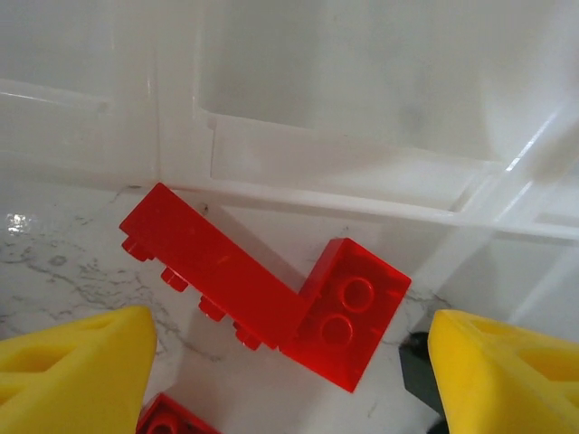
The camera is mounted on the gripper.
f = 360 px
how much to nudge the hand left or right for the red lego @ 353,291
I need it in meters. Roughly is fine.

right: 0.02

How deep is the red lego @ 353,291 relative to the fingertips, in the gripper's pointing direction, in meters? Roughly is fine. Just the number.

0.03

